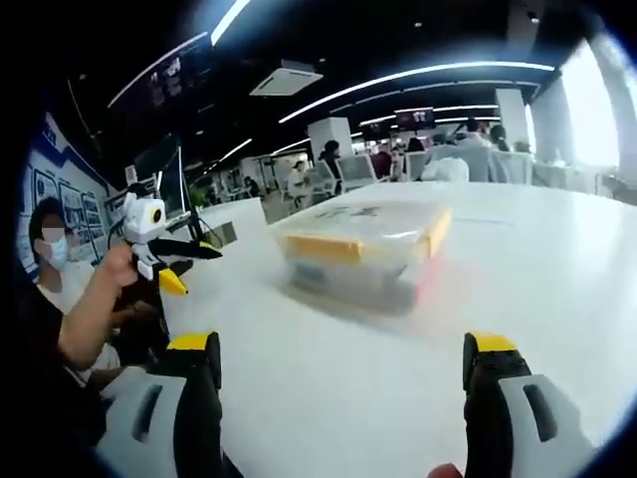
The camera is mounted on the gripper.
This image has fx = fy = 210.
Query: Taking pixel (408,168) as the reference, how far behind it is pixel (382,131) in depth? A rough figure will do. Don't use digits.
Result: one hundred thirty-four centimetres
Query: How far is pixel (378,77) to the square ceiling AC cassette at (287,77)? A rough figure will do. Don't use digits.
Result: one hundred eighty-three centimetres
Query: How much more remote from the camera is pixel (232,165) than the square ceiling AC cassette at (287,77)? A rough figure will do. Don't use digits.
Result: two hundred three centimetres
